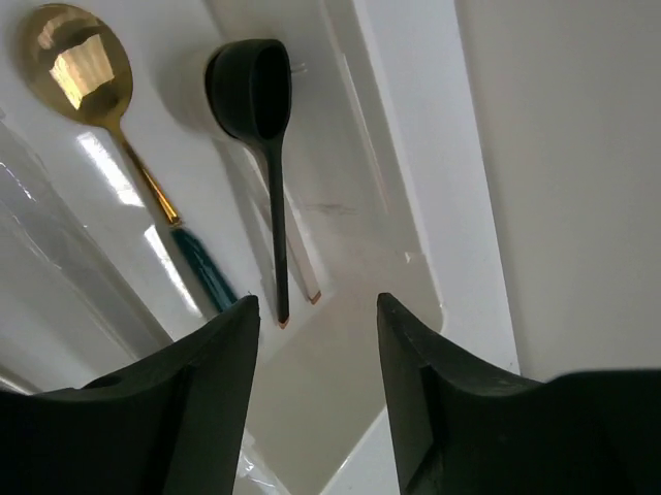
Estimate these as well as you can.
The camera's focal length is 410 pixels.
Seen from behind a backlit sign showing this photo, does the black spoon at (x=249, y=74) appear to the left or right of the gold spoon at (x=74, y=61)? left
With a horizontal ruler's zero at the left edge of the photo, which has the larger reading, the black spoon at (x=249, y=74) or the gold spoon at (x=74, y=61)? the black spoon
